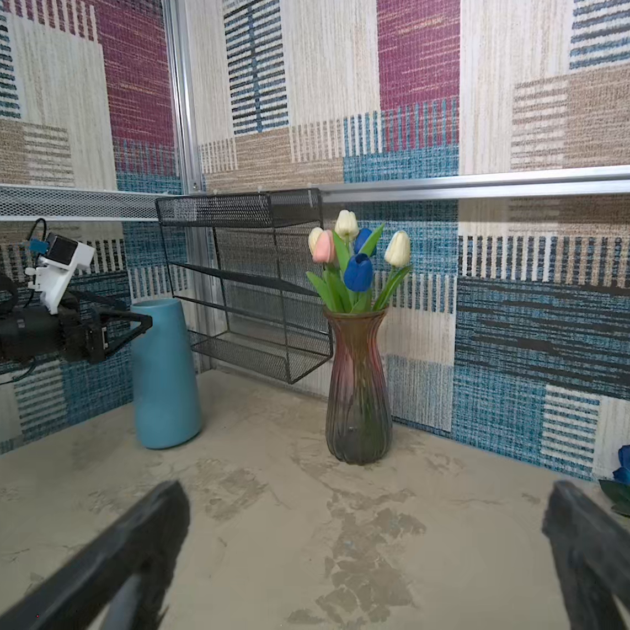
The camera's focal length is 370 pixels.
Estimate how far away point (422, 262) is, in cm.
63.2
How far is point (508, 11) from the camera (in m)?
0.49
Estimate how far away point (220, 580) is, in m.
0.38
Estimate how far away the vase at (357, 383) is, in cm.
52.4
